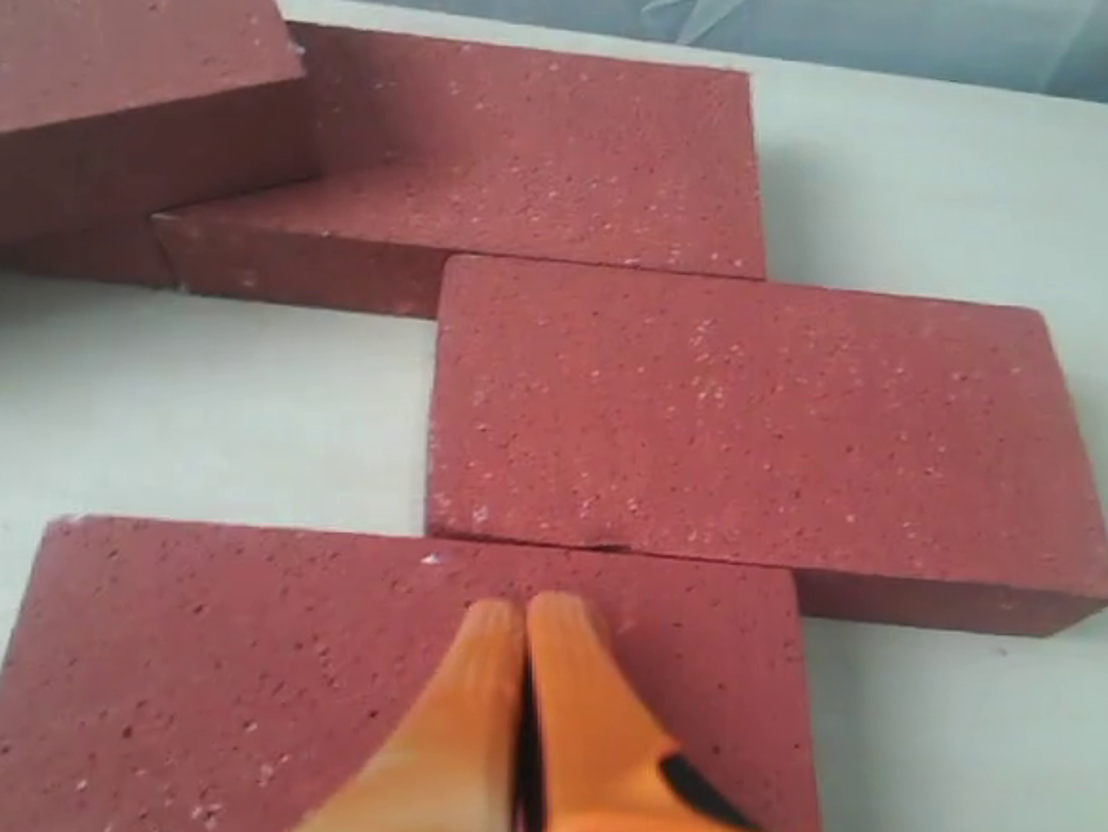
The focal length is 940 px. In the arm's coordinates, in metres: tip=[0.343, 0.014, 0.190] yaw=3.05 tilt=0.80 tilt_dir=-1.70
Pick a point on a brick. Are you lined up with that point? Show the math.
Brick: pixel (311, 726)
Going straight down, the gripper lands at: (492, 776)
Offset right in the image ≈ -0.053 m
Offset up in the image ≈ 0.012 m
Image right, in the arm's axes = (cos(yaw), sin(yaw)) = (cos(3.05), sin(3.05)) = (-0.996, 0.091)
Image up, in the arm's axes = (-sin(yaw), cos(yaw)) = (-0.091, -0.996)
Move = offset right × image right + offset up × image up = -0.053 × (-0.996, 0.091) + 0.012 × (-0.091, -0.996) = (0.052, -0.017) m
New position = tip + move = (0.343, 0.014) + (0.052, -0.017) = (0.395, -0.003) m
Length of the move = √(0.052² + (-0.017)²) = 0.055 m
Lined up (within 0.02 m)? 0.055 ≥ 0.02, so no
